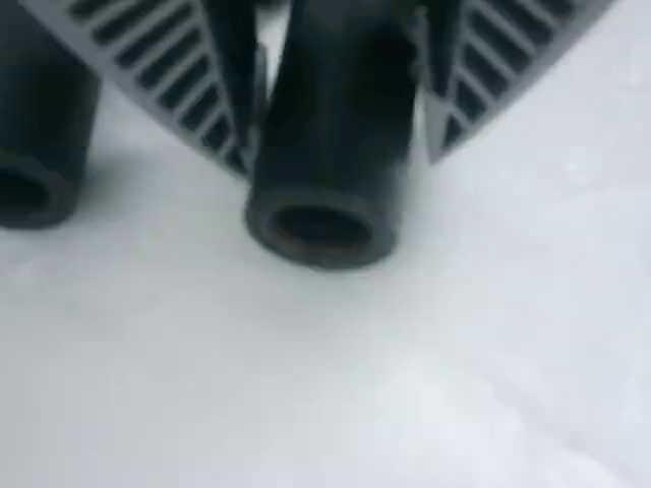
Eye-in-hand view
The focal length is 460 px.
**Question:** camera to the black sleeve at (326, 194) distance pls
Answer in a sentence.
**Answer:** The black sleeve at (326, 194) has a depth from the camera of 88 mm.

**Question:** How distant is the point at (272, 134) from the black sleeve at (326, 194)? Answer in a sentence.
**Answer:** The distance separating the black sleeve at (326, 194) and the point at (272, 134) is roughly 17 mm.

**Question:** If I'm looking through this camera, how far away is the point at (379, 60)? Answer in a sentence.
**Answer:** The photo places the point at (379, 60) at a depth of 93 mm.

